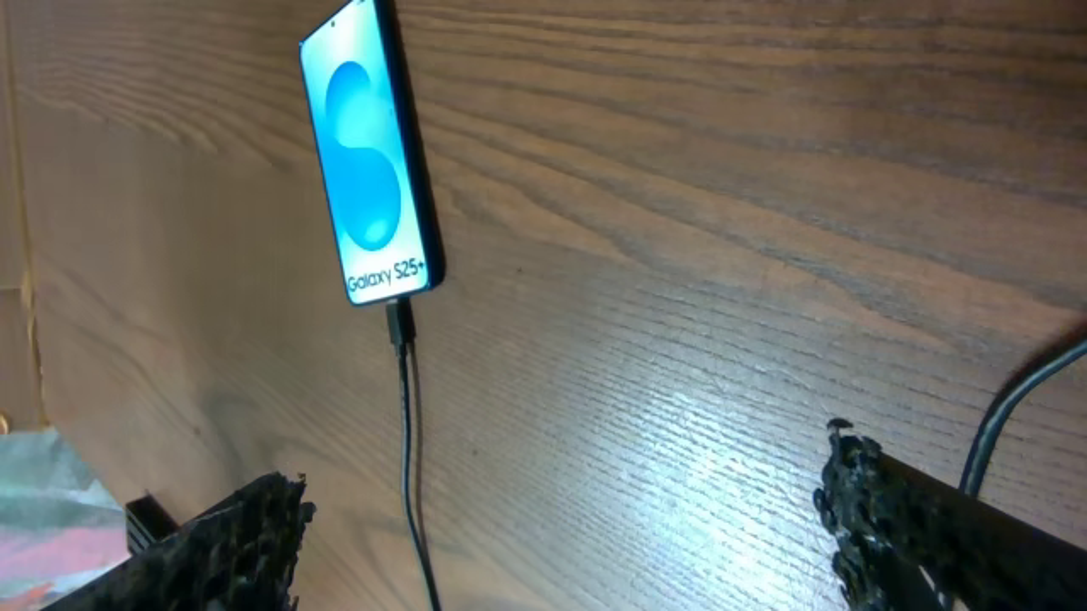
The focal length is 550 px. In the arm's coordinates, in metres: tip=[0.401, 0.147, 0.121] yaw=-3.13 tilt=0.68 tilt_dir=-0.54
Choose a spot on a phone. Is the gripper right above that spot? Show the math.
Phone: pixel (379, 194)
Where the gripper would land: (741, 373)
Offset right in the image ≈ -0.184 m
Offset up in the image ≈ 0.074 m
Image right, in the arm's axes = (cos(yaw), sin(yaw)) = (cos(-3.13), sin(-3.13)) = (-1.000, -0.012)
Image up, in the arm's axes = (-sin(yaw), cos(yaw)) = (0.012, -1.000)
Move = offset right * image right + offset up * image up = -0.184 * (-1.000, -0.012) + 0.074 * (0.012, -1.000) = (0.185, -0.072) m
Goal = tip + move = (0.401, 0.147) + (0.185, -0.072) = (0.586, 0.075) m
Distance to move = sqrt(0.185^2 + (-0.072)^2) = 0.199 m
Lined up (within 0.02 m)? 0.199 >= 0.02, so no
